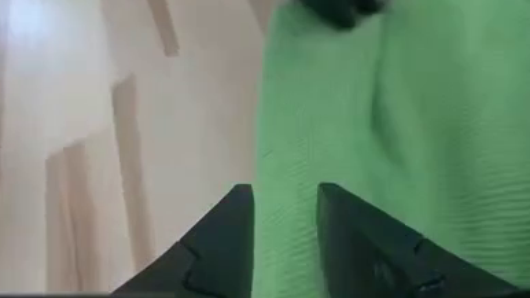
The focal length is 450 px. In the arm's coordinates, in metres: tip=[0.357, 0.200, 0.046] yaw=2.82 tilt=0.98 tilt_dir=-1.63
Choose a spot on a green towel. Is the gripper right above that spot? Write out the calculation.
Green towel: at (455, 107)
Going straight down, the gripper lands at: (337, 267)
Offset right in the image ≈ 0.052 m
Offset up in the image ≈ 0.051 m
Image right, in the arm's axes = (cos(yaw), sin(yaw)) = (cos(2.82), sin(2.82)) = (-0.949, 0.316)
Image up, in the arm's axes = (-sin(yaw), cos(yaw)) = (-0.316, -0.949)
Move = offset right × image right + offset up × image up = 0.052 × (-0.949, 0.316) + 0.051 × (-0.316, -0.949) = (-0.065, -0.032) m
New position = tip + move = (0.357, 0.200) + (-0.065, -0.032) = (0.292, 0.168) m
Distance to move = √((-0.065)² + (-0.032)²) = 0.072 m
Lined up (within 0.02 m)? 0.072 ≥ 0.02, so no
